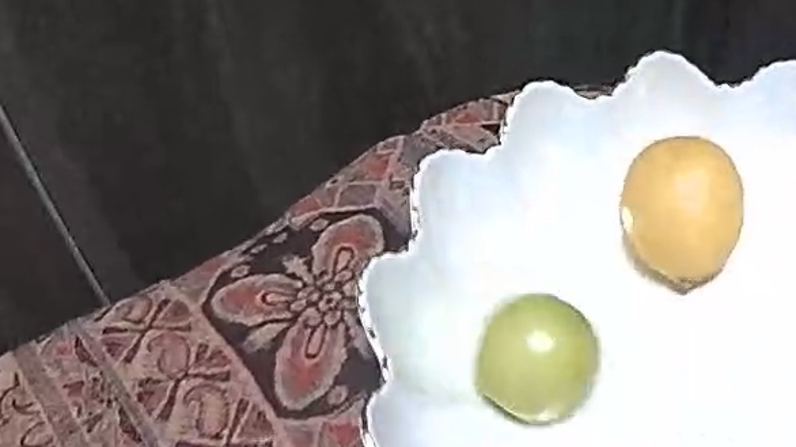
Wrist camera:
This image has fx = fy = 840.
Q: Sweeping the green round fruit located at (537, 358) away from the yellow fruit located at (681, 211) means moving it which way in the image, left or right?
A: Left.
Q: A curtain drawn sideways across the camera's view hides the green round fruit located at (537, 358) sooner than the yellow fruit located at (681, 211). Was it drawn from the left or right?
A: Left.
